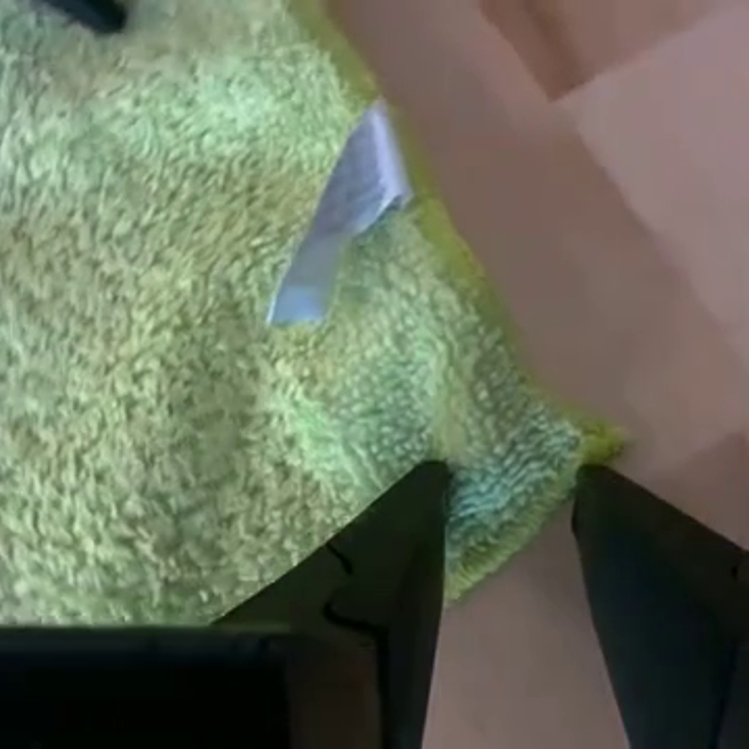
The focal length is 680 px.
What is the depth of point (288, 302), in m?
0.116
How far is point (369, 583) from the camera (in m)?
0.065
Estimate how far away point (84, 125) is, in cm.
12.6
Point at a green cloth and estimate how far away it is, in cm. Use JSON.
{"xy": [86, 450], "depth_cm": 11.2}
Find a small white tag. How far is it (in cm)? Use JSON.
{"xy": [367, 188], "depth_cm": 11.6}
